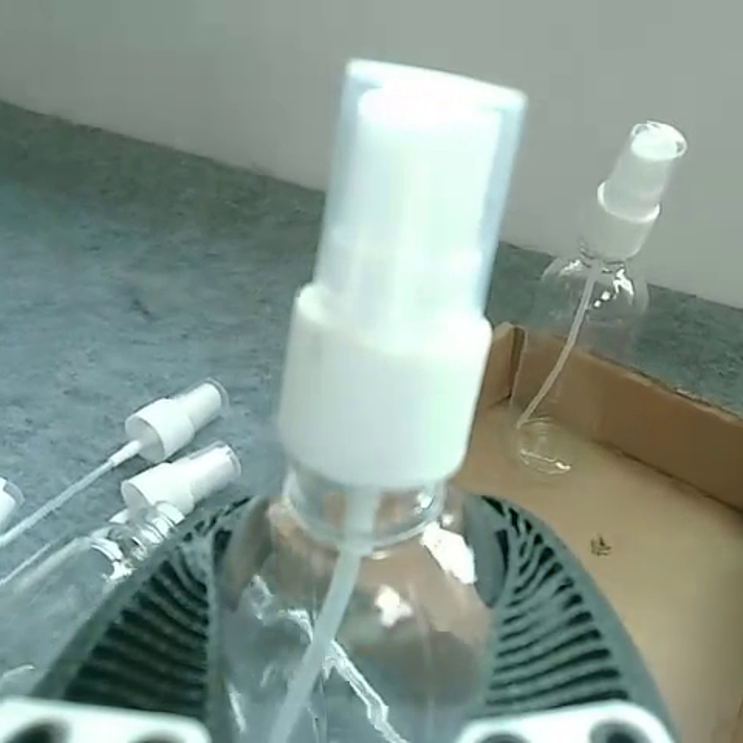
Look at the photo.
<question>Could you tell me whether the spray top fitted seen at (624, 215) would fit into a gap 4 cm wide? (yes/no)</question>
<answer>Yes.</answer>
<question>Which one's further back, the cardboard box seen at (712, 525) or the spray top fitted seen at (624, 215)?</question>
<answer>The cardboard box.</answer>
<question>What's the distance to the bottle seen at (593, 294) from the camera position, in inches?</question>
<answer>9.9 in.</answer>
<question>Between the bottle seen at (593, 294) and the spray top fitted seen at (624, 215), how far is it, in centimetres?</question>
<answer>3.3 cm.</answer>
